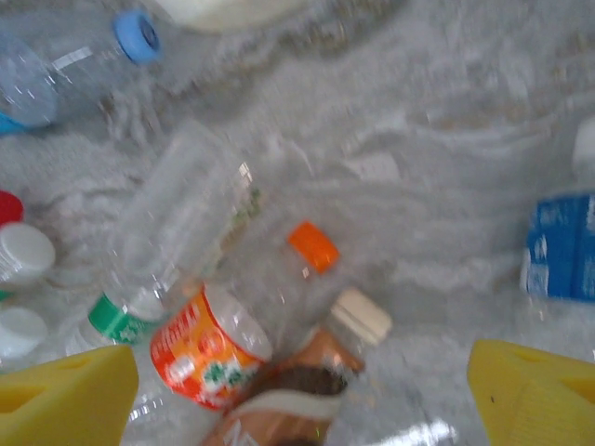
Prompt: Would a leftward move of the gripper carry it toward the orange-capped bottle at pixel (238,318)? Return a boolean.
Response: True

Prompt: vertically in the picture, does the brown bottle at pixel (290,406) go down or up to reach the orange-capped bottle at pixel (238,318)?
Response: Up.

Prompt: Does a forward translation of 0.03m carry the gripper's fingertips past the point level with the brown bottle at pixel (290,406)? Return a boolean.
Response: False

